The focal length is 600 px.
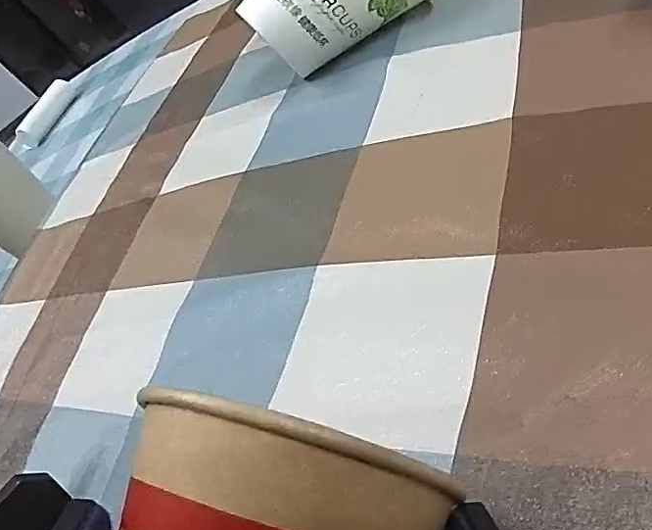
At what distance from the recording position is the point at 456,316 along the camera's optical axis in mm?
172

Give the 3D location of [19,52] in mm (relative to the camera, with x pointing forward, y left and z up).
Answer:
(2404, 1371, 1041)

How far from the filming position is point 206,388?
0.207 m

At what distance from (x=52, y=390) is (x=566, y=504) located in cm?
23.5

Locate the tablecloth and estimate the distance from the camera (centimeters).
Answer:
(590,277), 15.6 centimeters

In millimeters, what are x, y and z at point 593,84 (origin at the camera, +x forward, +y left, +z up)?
(203, -100, 70)

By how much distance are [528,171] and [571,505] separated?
0.365ft

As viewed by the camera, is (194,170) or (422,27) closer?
(422,27)

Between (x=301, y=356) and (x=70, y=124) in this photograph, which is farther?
(x=70, y=124)

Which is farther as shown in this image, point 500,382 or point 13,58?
point 13,58

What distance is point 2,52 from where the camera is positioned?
2.403 metres

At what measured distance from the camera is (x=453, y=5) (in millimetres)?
290

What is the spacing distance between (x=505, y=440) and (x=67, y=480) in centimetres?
17.5

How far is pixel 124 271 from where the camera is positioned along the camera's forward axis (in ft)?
0.960

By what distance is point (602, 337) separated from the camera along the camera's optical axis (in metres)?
0.144

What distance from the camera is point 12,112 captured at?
8.907 feet

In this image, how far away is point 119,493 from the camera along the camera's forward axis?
19.7 centimetres

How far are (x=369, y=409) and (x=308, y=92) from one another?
0.626ft
